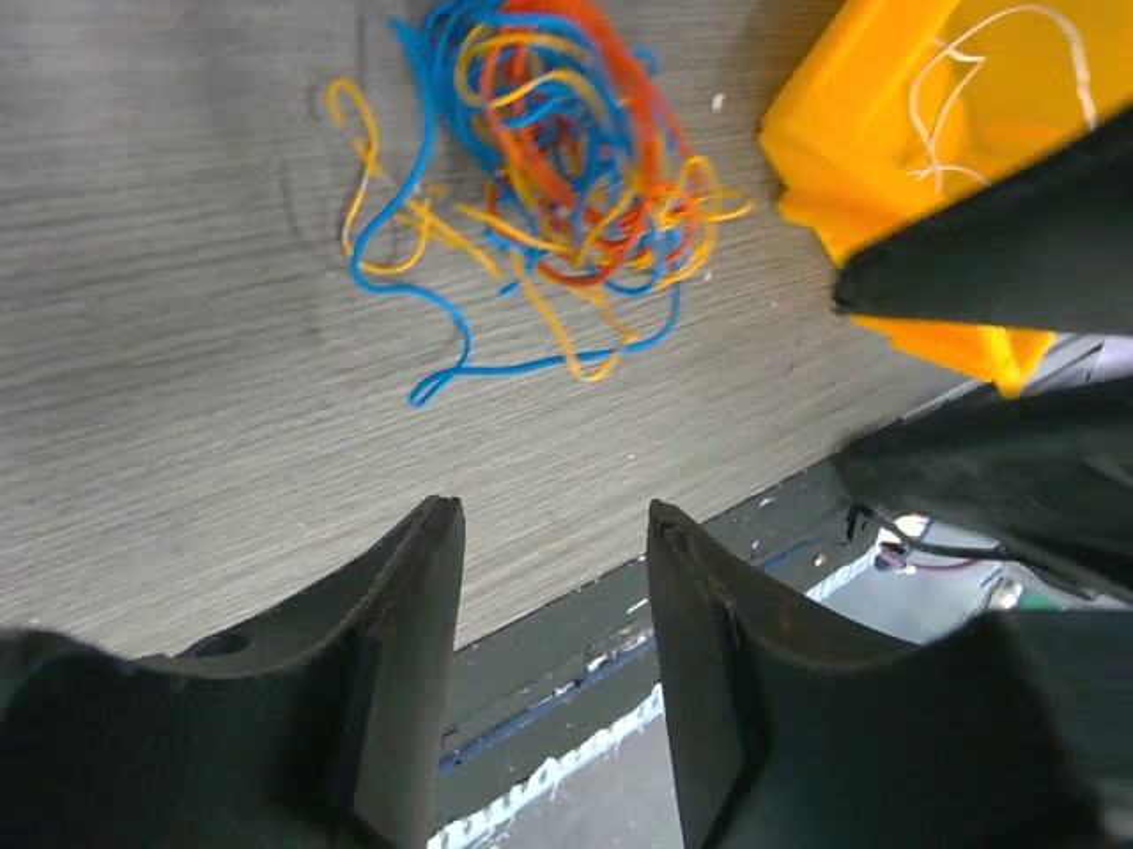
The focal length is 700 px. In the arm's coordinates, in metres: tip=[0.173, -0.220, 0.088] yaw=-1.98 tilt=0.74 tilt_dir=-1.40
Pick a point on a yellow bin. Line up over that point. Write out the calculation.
Yellow bin: at (917, 101)
Spot straight below the gripper: (391, 388)
Error right in the image ≈ 0.245 m
Error up in the image ≈ 0.070 m
Image right, in the arm's axes = (cos(yaw), sin(yaw)) = (cos(-1.98), sin(-1.98)) = (-0.398, -0.917)
Image up, in the arm's axes = (-sin(yaw), cos(yaw)) = (0.917, -0.398)
Move = error right * image right + error up * image up = 0.245 * (-0.398, -0.917) + 0.070 * (0.917, -0.398) = (-0.033, -0.253) m
Target = tip + move = (0.173, -0.220) + (-0.033, -0.253) = (0.140, -0.473) m
Distance to move = sqrt((-0.033)^2 + (-0.253)^2) = 0.255 m
Already lined up (within 0.02 m)? 0.255 >= 0.02, so no
